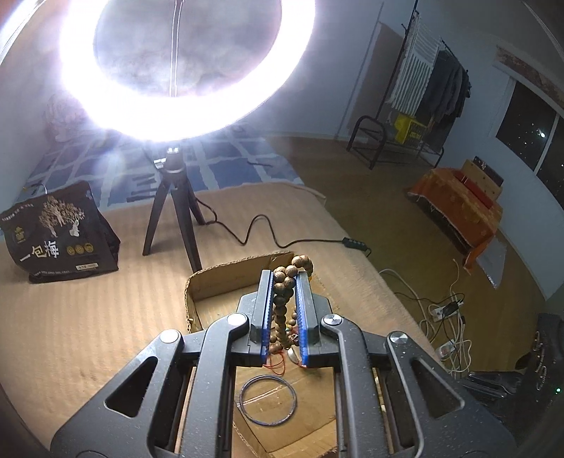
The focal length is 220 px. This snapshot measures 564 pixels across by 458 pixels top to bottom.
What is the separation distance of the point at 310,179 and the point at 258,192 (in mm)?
850

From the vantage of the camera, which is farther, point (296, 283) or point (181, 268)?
point (181, 268)

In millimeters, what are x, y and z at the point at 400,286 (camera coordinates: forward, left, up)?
(812, -508, -277)

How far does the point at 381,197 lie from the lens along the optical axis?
4.438 ft

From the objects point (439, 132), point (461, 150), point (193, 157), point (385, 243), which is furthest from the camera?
point (461, 150)

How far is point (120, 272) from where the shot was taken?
10.99 inches

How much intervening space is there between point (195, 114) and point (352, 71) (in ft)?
6.341

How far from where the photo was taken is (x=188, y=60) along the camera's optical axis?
0.501 feet

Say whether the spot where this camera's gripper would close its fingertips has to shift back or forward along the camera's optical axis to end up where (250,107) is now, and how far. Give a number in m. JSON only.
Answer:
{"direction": "forward", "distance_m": 0.073}

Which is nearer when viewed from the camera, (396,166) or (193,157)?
(193,157)

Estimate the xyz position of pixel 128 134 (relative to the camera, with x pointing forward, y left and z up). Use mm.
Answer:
(173, 163, 93)

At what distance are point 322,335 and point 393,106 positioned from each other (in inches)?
75.95

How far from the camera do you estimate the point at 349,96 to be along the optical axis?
1.701m

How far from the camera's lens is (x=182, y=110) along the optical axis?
18.4 centimetres

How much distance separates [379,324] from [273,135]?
1688 millimetres

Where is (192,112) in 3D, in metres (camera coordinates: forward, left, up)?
(0.189, 0.092, 0.112)

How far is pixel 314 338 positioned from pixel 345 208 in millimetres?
1151

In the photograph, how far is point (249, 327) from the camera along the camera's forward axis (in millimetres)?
76

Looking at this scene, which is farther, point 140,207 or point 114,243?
point 140,207

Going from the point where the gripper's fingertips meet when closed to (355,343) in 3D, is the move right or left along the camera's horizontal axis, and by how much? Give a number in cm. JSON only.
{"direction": "right", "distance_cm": 2.6}

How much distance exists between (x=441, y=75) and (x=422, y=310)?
1.990 meters

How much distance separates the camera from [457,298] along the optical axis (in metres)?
0.804

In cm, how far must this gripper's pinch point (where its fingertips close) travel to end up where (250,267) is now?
17.8

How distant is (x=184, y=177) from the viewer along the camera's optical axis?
0.835ft

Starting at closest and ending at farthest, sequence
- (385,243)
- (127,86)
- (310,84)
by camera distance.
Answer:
(127,86)
(385,243)
(310,84)

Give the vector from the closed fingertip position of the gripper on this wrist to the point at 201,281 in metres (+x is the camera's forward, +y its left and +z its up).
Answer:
(0.134, 0.106, -0.043)

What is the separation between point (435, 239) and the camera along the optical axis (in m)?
1.152
